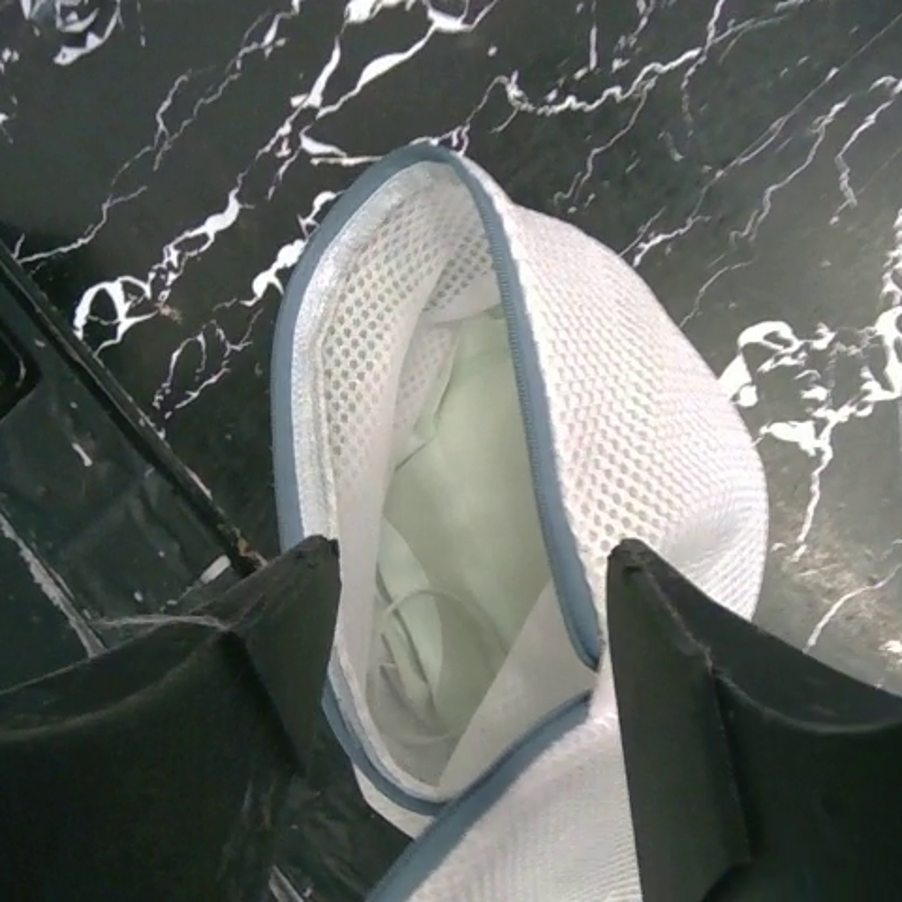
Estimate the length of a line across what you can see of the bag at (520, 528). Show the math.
Actual size ≈ 13.5 cm
Edge pixels: (520, 209), (520, 769)
Size in pixels = 769 − 209 = 560 px
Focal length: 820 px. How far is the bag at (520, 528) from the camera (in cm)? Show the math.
Distance from the camera = focal length × actual size / size in pixels = 820 × 13.5 / 560 = 19.8 cm
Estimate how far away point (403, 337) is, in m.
0.244
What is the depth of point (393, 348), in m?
0.240
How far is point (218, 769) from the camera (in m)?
0.079
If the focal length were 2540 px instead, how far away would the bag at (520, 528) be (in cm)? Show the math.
Distance from the camera = focal length × actual size / size in pixels = 2540 × 13.5 / 560 = 61.2 cm
